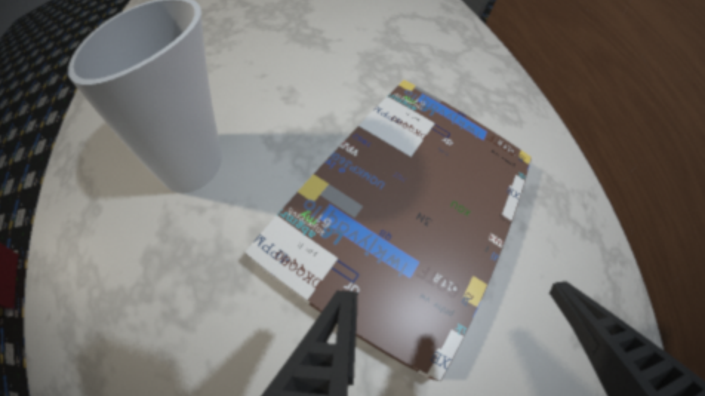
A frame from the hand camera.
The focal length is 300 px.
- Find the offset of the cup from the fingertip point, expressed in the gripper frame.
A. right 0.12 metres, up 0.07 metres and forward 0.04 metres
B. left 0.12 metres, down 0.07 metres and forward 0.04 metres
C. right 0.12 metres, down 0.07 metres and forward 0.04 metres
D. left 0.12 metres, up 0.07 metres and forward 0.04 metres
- D.
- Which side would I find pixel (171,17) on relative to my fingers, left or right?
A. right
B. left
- B.
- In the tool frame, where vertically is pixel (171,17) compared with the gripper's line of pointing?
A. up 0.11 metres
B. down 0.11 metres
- A.
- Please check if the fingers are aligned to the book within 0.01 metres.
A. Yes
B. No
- B.
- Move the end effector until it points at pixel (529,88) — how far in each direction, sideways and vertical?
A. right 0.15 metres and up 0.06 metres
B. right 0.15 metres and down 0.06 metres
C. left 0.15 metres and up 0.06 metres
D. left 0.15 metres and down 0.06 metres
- A.
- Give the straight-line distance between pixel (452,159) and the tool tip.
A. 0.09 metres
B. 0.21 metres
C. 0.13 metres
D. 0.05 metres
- C.
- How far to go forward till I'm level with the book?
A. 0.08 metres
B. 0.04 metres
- A.
